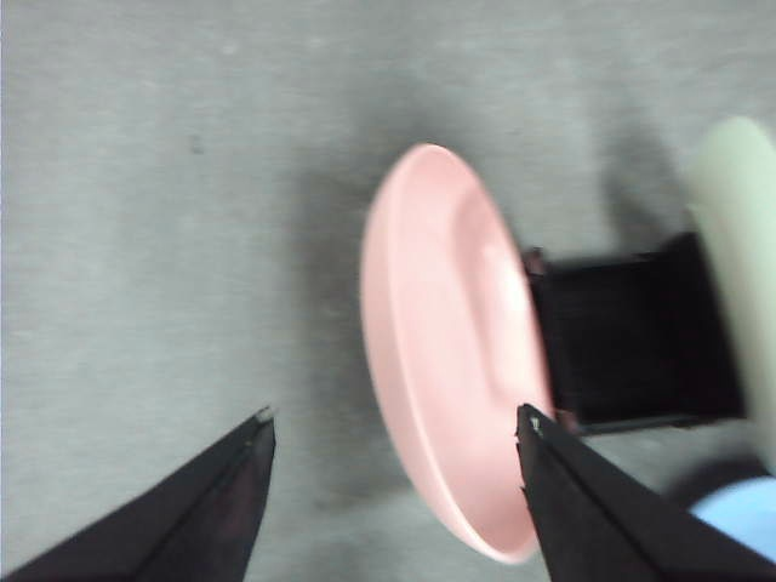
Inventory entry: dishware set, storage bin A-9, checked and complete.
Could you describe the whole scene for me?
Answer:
Seen from above, two dark gripper fingers reach in from the bottom edge toward a pink plate tilted on its side. To the right are a black rack-like object, a pale green rounded item and part of something blue. Everything sits on a plain grey surface.
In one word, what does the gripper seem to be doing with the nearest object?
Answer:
Grasping
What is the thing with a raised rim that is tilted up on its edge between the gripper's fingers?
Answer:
A pink plate
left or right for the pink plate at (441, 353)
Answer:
right
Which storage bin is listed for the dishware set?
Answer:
The dishware set is listed in storage bin A-9.
